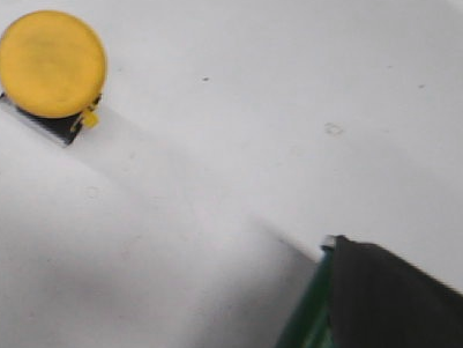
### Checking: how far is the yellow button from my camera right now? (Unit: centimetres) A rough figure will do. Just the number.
19

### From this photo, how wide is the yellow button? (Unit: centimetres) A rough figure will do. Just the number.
4

